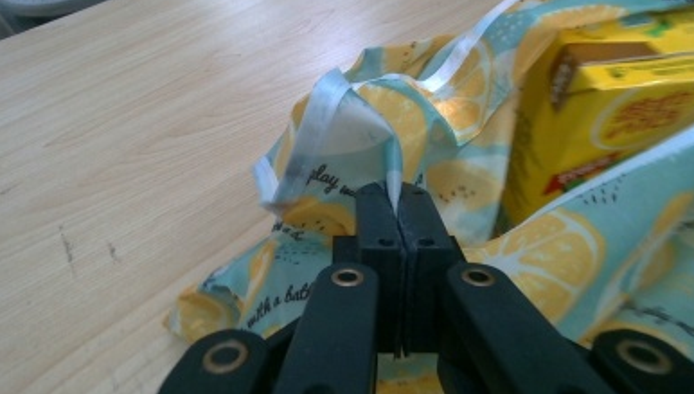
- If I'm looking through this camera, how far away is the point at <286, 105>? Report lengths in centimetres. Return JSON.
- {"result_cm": 28.2}
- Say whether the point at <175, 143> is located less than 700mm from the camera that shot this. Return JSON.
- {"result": true}
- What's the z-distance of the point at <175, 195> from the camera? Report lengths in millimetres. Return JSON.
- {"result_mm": 241}
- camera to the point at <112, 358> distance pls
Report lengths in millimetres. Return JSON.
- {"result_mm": 185}
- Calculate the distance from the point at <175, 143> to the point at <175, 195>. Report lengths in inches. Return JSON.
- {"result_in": 1.8}
